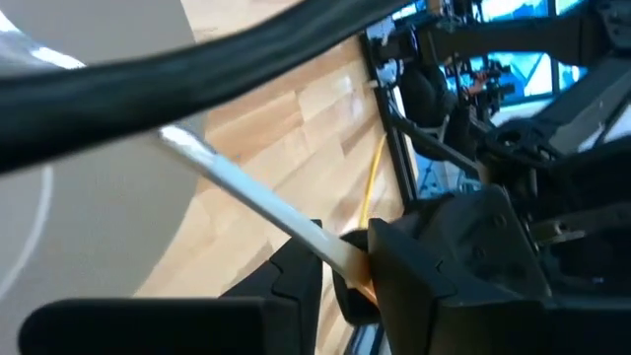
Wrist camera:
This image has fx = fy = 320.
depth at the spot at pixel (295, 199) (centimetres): 40
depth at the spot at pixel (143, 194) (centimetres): 24
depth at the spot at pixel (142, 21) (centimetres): 25
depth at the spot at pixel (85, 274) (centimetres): 20
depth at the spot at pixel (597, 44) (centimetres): 37
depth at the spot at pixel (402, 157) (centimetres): 75
